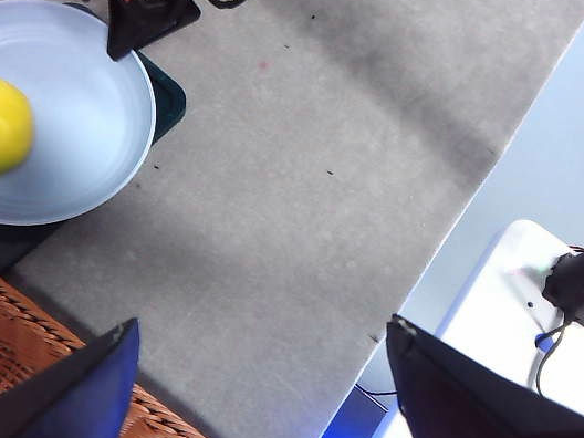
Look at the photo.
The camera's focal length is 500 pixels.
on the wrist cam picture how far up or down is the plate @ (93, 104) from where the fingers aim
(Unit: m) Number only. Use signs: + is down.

-0.019

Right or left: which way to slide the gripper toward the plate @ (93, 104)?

left

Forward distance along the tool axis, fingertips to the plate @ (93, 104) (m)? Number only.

0.369

